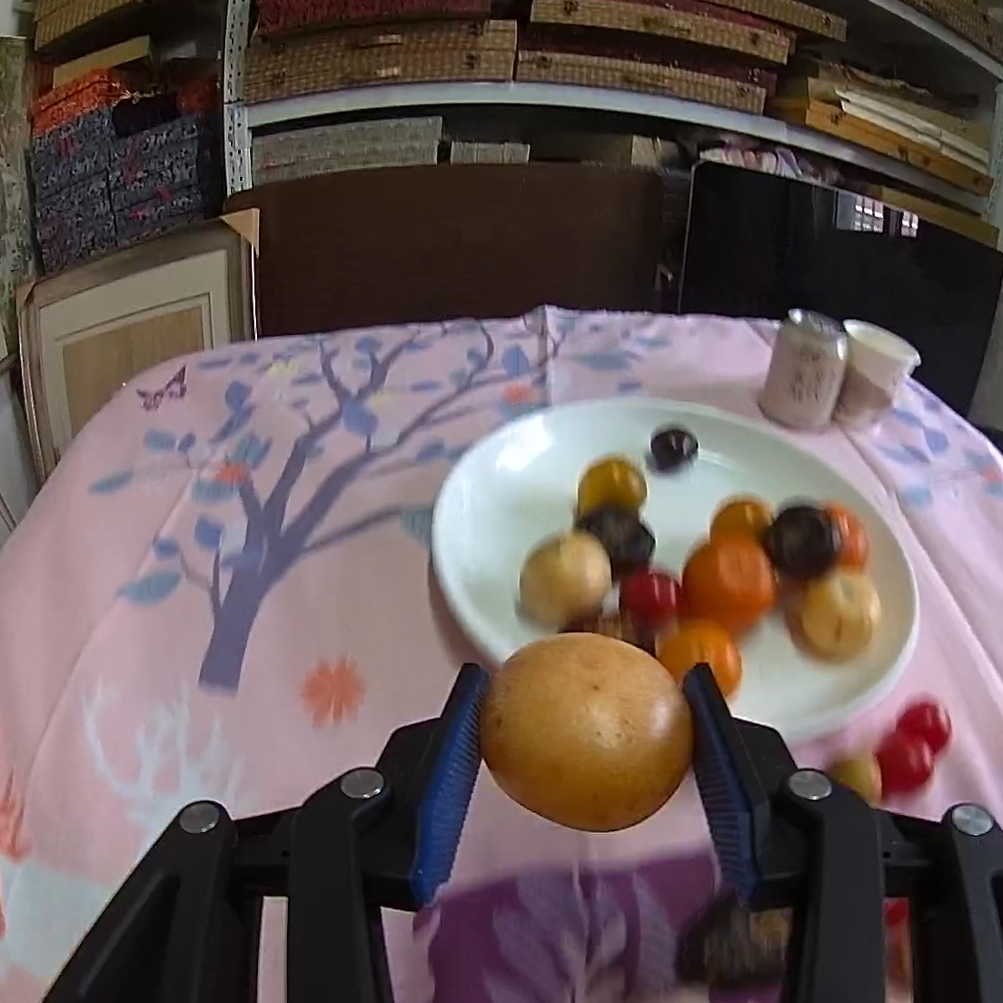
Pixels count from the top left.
Looking through the camera, which side of the dark wrinkled fruit near (x=801, y=543) does the round yellow fruit near (x=584, y=719) sit on, right or left?
A. left
B. right
A

If you traced a finger across the picture starting from its left side, would it hit the dark wrinkled fruit near (x=801, y=543) after the round yellow fruit near (x=584, y=719)?
A. yes
B. no
A

First claim: the round yellow fruit near (x=584, y=719) is nearer the camera than the dark wrinkled fruit near (x=801, y=543). Second claim: the dark wrinkled fruit near (x=801, y=543) is nearer the camera than the round yellow fruit near (x=584, y=719). Which is false, the first claim or the second claim?
A. the second claim
B. the first claim
A

First claim: the dark wrinkled fruit near (x=801, y=543) is closer to the camera than the round yellow fruit near (x=584, y=719). Second claim: the round yellow fruit near (x=584, y=719) is closer to the camera than the dark wrinkled fruit near (x=801, y=543). Which should be rejected, the second claim or the first claim?
A. the second claim
B. the first claim
B

Suppose someone pokes the deer-print cloth near (x=211, y=613) so it slides right in the picture; does it go away from the centre or toward the centre of the frame?
A. away from the centre
B. toward the centre
B

